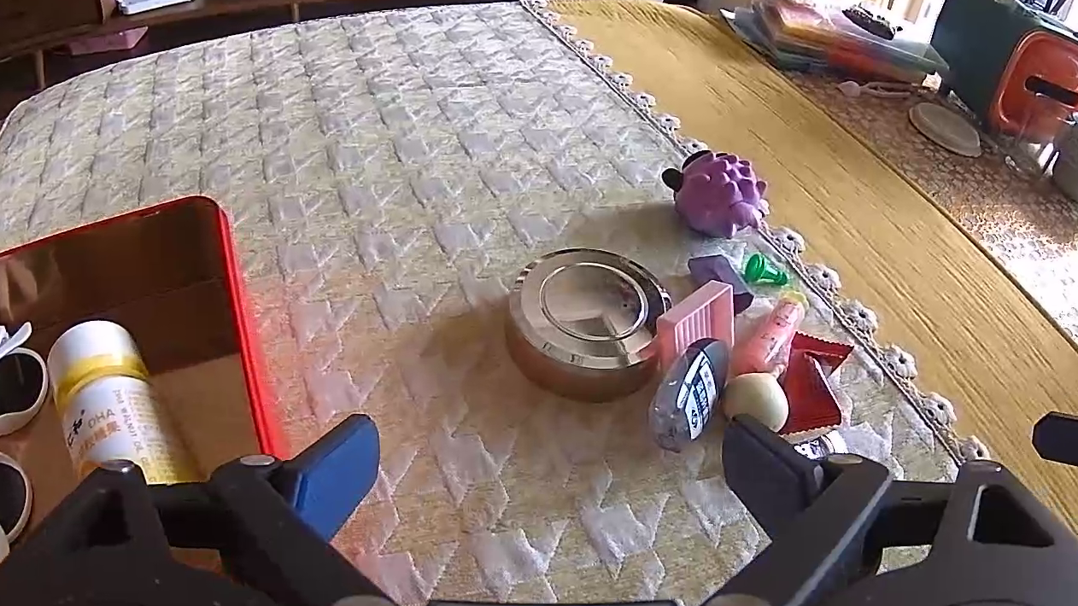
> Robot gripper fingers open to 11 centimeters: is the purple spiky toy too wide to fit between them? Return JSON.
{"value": false}
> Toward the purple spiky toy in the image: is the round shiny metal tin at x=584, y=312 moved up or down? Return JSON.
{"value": "up"}
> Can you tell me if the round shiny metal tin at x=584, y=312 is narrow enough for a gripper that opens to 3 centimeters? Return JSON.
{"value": false}
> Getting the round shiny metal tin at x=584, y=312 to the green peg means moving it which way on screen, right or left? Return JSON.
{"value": "right"}
